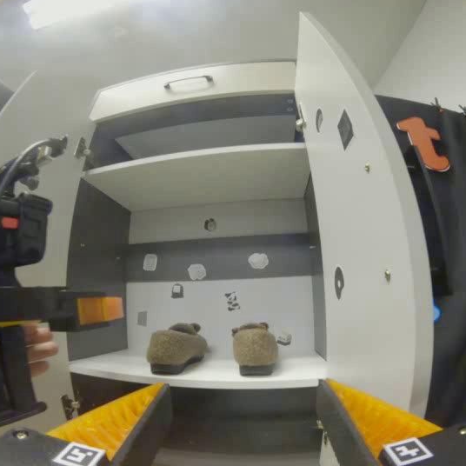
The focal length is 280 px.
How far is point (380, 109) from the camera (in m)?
0.174
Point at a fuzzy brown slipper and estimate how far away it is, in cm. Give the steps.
Pixel: (253, 341)
Opposite edges: (234, 351), (277, 348)
Size in the image = √((277 − 234)² + (351 − 348)²) = 43 px
Physical size ≈ 7.0 cm
Distance = focal length × physical size / size in the image = 280 × 7.0 / 43 = 45.6 cm
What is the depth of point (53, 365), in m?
0.385
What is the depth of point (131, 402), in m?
0.116
